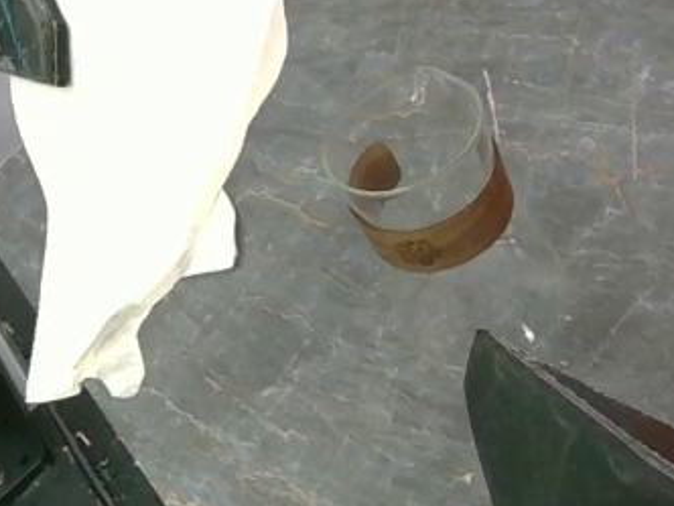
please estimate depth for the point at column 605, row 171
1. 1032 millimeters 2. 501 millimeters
2
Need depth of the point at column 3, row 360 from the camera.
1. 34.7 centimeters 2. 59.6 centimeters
2
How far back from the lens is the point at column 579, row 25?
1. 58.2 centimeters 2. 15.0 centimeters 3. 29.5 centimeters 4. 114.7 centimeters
1
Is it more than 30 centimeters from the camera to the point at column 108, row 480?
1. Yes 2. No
1
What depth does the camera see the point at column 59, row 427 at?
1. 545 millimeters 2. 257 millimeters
1
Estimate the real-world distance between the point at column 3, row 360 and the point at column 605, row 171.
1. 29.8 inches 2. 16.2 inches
2
